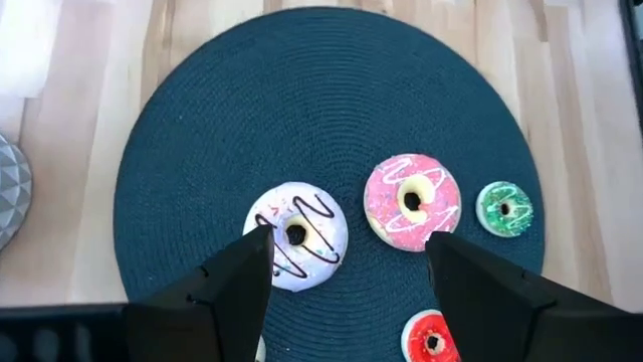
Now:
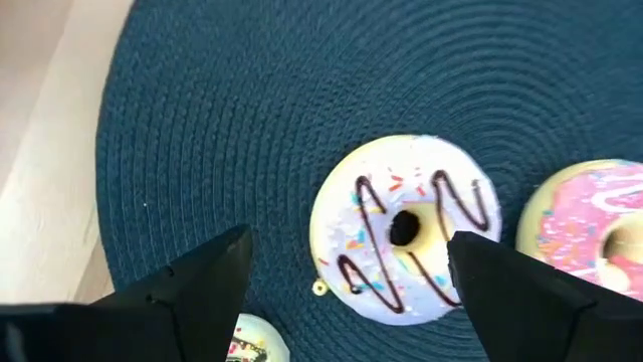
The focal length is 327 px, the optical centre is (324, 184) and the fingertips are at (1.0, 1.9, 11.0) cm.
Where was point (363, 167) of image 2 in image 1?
[256, 209]
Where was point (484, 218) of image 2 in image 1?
[329, 211]
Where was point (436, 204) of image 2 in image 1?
[301, 214]
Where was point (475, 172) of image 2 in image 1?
[314, 190]
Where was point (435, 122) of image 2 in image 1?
[296, 174]
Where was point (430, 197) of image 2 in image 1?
[296, 211]
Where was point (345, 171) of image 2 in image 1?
[249, 215]
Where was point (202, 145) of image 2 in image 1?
[174, 234]
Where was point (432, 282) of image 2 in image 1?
[315, 254]
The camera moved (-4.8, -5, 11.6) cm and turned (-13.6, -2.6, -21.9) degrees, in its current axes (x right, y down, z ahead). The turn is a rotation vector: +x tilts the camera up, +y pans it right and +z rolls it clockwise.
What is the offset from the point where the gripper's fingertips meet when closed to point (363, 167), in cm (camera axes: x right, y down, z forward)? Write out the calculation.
Match in image 1: (256, 209)
Lens distortion: small
Corrected for the turn = (256, 209) rotated by (13.6, 2.6, 21.9) degrees = (280, 108)
Shift in x = 280 - 363 = -83 px
Pixels from centre = 280 - 324 = -44 px
Depth = (focal length × move right - pixels from centre × move ahead) / shift = (327 × (-4.8) - (-44) × 11.6) / (-83) = (-1569.6 - (-510.4)) / (-83) = -1059.2 / (-83) = 12.8 cm
Right of the camera = (x - centre x) × depth / focal length = (363 - 324) × 12.8 / 327 = 1.5 cm
Down from the camera = (y - centre y) × depth / focal length = (167 - 184) × 12.8 / 327 = -0.7 cm
From the fingertips = (right, down, depth) - fingertips = (1.5, -0.7, 12.8) - (1.0, 1.9, 11.0) = (0.5, -2.6, 1.8) cm
Between the fingers? no
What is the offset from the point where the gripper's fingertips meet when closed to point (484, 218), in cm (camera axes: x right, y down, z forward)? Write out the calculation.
Match in image 1: (329, 211)
Lens distortion: small
Corrected for the turn = (329, 211) rotated by (13.6, 2.6, 21.9) degrees = (348, 138)
Shift in x = 348 - 484 = -136 px
Pixels from centre = 348 - 324 = 24 px
Depth = (focal length × move right - pixels from centre × move ahead) / shift = (327 × (-4.8) - 24 × 11.6) / (-136) = (-1569.6 - 278.4) / (-136) = -1848 / (-136) = 13.6 cm
Right of the camera = (x - centre x) × depth / focal length = (484 - 324) × 13.6 / 327 = 6.7 cm
Down from the camera = (y - centre y) × depth / focal length = (218 - 184) × 13.6 / 327 = 1.4 cm
From the fingertips = (right, down, depth) - fingertips = (6.7, 1.4, 13.6) - (1.0, 1.9, 11.0) = (5.7, -0.5, 2.6) cm
Between the fingers? no
